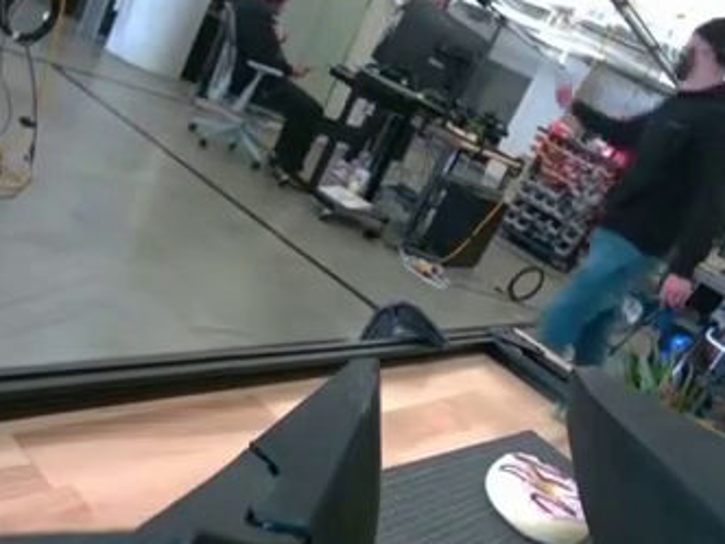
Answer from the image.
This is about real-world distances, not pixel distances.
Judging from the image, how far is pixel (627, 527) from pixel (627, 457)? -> ~0.3 in
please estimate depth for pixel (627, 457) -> ~3.2 in
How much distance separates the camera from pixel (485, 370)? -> ~28.2 in
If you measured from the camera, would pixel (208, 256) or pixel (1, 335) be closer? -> Pixel (1, 335)
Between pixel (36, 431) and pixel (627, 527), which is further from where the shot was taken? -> Pixel (36, 431)
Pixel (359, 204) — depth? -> ~151.1 in
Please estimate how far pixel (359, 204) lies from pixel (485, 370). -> ~124.3 in
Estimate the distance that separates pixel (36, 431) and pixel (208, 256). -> ~89.7 in
